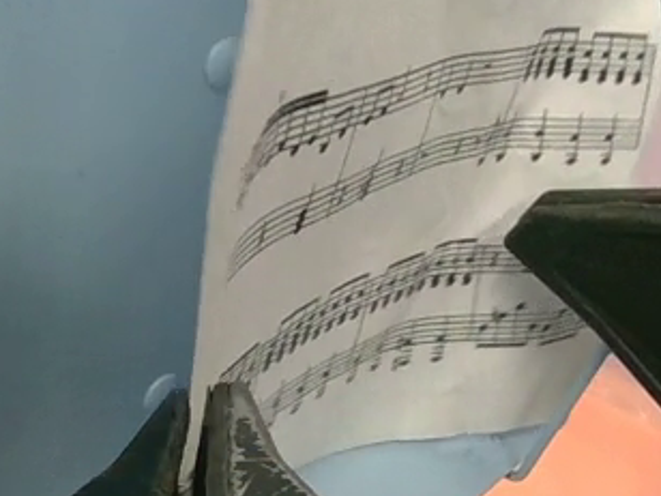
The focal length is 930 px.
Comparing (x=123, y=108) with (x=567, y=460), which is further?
(x=567, y=460)

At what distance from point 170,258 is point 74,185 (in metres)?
0.028

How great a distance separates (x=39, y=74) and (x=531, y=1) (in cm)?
11.2

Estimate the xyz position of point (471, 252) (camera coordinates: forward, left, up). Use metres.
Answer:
(0.218, -0.032, -0.001)

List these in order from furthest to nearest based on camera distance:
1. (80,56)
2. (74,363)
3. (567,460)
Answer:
1. (567,460)
2. (74,363)
3. (80,56)

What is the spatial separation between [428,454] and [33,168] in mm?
148

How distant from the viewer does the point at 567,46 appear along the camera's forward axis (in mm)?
212

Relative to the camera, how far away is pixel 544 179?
0.737 ft

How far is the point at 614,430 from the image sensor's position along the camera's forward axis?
2.055 feet

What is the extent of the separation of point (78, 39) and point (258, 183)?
1.57 inches

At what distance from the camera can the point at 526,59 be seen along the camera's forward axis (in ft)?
0.658

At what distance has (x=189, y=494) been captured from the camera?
0.103m

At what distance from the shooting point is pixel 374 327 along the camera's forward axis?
203 mm

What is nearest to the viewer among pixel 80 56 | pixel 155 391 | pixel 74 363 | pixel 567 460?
pixel 80 56

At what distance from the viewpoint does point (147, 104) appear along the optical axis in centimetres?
12.8

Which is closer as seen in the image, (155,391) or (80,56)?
(80,56)

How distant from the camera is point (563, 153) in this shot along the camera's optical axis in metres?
0.225

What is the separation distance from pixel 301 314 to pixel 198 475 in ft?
0.223

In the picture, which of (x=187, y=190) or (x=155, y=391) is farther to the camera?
(x=155, y=391)

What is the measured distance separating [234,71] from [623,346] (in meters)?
0.122

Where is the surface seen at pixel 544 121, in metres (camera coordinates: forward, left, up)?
(0.218, -0.049, 0.029)

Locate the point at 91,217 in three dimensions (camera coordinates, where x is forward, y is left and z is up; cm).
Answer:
(13.0, 3.5, 0.4)

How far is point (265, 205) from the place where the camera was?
0.146m
